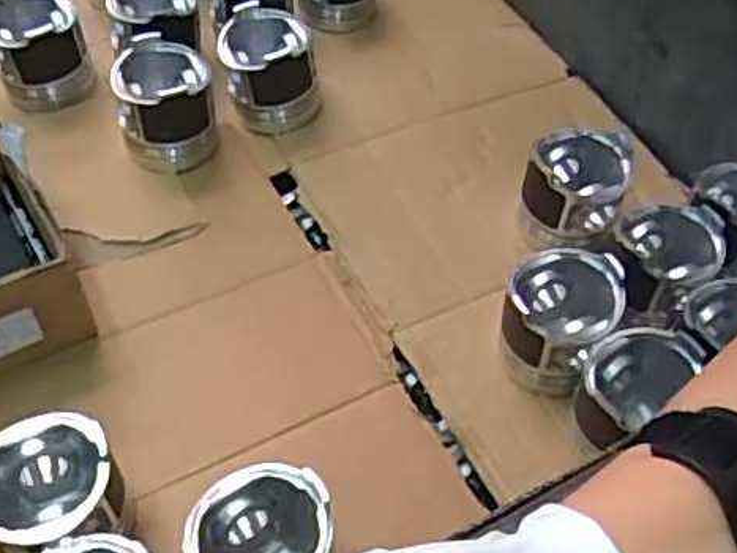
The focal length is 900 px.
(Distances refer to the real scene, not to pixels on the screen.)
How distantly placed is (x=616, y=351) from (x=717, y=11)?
328 mm

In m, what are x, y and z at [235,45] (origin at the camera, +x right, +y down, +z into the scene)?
(-0.124, -0.218, 0.844)

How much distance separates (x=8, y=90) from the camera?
84.5 centimetres

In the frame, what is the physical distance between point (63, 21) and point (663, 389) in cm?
61.7

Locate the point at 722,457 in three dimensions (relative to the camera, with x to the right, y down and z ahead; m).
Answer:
(0.124, 0.063, 0.311)

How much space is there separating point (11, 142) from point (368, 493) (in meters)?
0.367

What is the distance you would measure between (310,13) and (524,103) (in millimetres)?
252

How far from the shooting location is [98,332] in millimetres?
709

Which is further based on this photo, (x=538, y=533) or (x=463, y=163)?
(x=463, y=163)

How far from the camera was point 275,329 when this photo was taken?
723 mm

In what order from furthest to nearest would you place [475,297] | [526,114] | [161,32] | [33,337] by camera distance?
[526,114], [161,32], [475,297], [33,337]

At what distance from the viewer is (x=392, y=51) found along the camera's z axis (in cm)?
94.9

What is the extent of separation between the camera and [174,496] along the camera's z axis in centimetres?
62.6

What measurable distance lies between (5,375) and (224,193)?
9.59 inches

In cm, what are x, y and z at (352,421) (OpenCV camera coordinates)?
(-1.1, 10.5, 66.1)

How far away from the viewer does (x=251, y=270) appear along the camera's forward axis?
760 millimetres

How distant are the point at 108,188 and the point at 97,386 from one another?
19.7 cm

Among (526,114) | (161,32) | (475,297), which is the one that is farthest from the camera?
(526,114)

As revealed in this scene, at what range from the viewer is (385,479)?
0.651m

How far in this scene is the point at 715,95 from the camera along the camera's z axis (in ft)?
2.603

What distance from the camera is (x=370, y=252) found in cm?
76.6

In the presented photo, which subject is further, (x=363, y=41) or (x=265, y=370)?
(x=363, y=41)

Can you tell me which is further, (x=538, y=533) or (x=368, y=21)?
(x=368, y=21)
